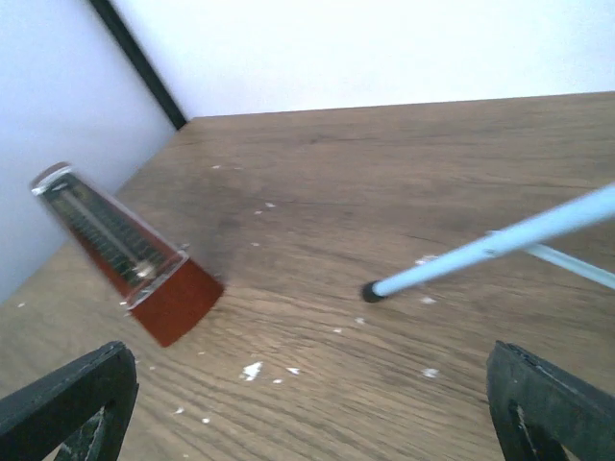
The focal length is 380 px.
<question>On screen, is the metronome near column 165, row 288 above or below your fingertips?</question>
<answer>Above</answer>
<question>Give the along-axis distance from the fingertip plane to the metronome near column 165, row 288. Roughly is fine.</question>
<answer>25 cm</answer>
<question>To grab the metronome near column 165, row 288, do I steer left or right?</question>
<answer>Left</answer>
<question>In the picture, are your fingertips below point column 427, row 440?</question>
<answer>No</answer>
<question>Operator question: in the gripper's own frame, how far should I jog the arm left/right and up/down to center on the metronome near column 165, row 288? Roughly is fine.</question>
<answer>Left by 15 cm, down by 15 cm</answer>
